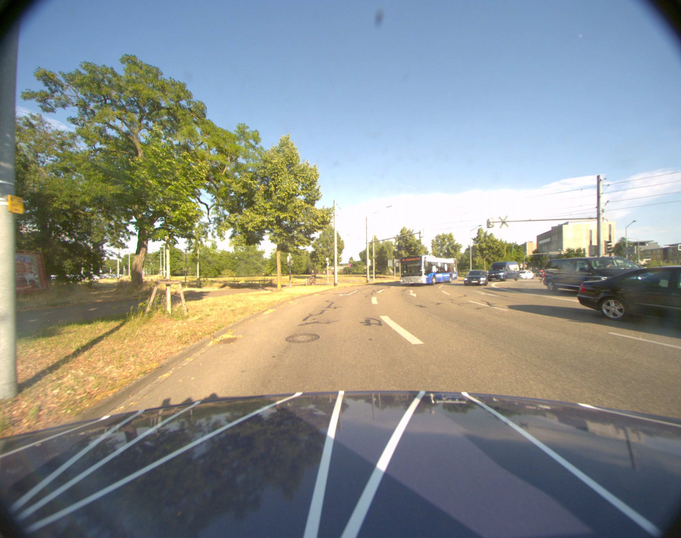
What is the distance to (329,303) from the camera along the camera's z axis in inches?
497

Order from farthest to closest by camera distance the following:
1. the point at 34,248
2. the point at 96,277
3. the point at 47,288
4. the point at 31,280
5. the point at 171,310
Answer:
1. the point at 96,277
2. the point at 34,248
3. the point at 47,288
4. the point at 31,280
5. the point at 171,310

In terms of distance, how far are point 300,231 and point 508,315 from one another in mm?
14543

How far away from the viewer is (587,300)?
7.03 meters

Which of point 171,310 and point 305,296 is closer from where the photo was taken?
point 171,310

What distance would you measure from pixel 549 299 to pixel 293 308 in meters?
12.9

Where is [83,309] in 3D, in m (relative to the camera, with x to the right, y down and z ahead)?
(-11.00, 1.61, 10.19)

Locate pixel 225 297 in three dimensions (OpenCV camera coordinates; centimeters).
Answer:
(-732, 162, 1500)

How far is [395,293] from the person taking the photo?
1774 cm

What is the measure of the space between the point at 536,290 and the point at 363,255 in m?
34.9

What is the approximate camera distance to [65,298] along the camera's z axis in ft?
44.0

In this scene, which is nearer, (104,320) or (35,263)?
(104,320)

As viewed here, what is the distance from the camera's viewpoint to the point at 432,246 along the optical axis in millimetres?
48996

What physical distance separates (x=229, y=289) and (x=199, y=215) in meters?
15.5

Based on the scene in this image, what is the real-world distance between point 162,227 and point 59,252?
64.7 ft

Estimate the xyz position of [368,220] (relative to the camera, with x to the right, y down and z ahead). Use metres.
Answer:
(3.46, -6.62, 31.11)

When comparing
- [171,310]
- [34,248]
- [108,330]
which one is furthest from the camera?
[34,248]

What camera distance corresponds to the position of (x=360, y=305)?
464 inches

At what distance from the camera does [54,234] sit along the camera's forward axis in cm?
1686

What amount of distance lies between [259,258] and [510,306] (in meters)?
58.9

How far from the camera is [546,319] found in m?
7.60

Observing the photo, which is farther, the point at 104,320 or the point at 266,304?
the point at 266,304

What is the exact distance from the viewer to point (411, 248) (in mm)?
40067
